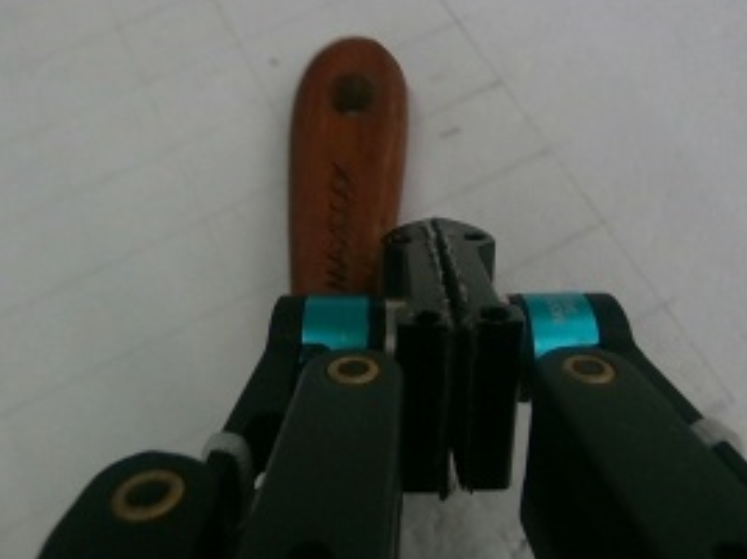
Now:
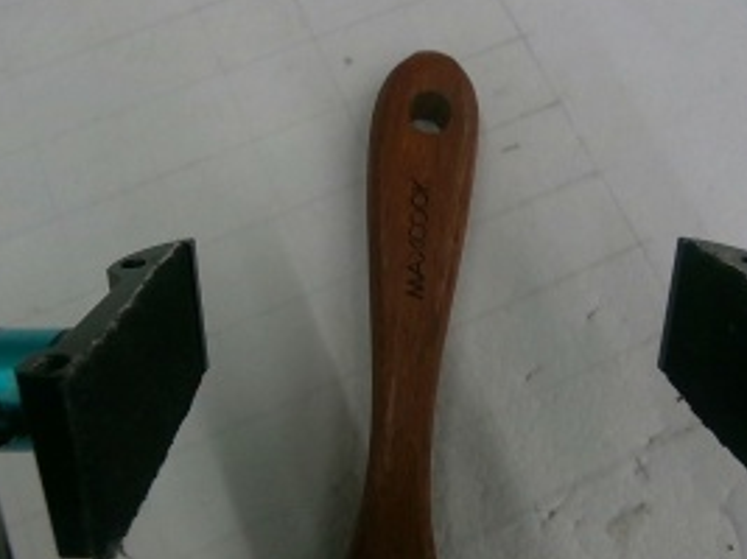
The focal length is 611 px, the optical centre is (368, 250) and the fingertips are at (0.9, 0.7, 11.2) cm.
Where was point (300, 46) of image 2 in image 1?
[224, 51]
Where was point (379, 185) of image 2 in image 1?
[296, 174]
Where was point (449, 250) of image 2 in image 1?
[375, 235]
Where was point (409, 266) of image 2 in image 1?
[330, 255]
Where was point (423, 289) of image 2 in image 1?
[346, 278]
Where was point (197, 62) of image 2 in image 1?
[117, 75]
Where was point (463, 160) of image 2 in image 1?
[388, 140]
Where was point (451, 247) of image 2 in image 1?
[378, 232]
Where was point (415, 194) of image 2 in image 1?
[335, 178]
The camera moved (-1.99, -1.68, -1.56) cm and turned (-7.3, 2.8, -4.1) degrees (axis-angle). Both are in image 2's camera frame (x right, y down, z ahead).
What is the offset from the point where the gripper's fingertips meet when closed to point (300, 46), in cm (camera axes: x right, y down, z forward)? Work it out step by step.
Same point in image 1: (224, 51)
Lens distortion: small
With the camera's turn undone = (224, 51) rotated by (7.3, -2.8, 4.1) degrees = (202, -54)
Parallax in y = -54 − 46 = -100 px
Pixels from centre = -54 − 250 = -304 px
Depth = (focal length × move down − pixels from centre × move ahead) / parallax = (611 × (-1.68) − (-304) × (-1.56)) / (-100) = (-1026.48 − 474.24) / (-100) = -1500.72 / (-100) = 15.0 cm
Right of the camera = (x − centre x) × depth / focal length = (300 − 368) × 15.0 / 611 = -1.7 cm
Down from the camera = (y − centre y) × depth / focal length = (46 − 250) × 15.0 / 611 = -5.0 cm
Offset = (right, down, depth) − fingertips = (-1.7, -5.0, 15.0) − (0.9, 0.7, 11.2) = (-2.6, -5.7, 3.8) cm
Between the fingers? no
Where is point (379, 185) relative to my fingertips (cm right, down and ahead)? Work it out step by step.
Same point in image 1: (296, 174)
Lens distortion: small
With the camera's turn undone = (296, 174) rotated by (7.3, -2.8, 4.1) degrees = (272, 86)
Parallax in x = 272 − 379 = -107 px
Pixels from centre = 272 − 368 = -96 px
Depth = (focal length × move right − pixels from centre × move ahead) / parallax = (611 × (-1.99) − (-96) × (-1.56)) / (-107) = (-1215.89 − 149.76) / (-107) = -1365.65 / (-107) = 12.8 cm
Right of the camera = (x − centre x) × depth / focal length = (379 − 368) × 12.8 / 611 = 0.2 cm
Down from the camera = (y − centre y) × depth / focal length = (185 − 250) × 12.8 / 611 = -1.4 cm
Offset = (right, down, depth) − fingertips = (0.2, -1.4, 12.8) − (0.9, 0.7, 11.2) = (-0.7, -2.1, 1.6) cm
Between the fingers? no
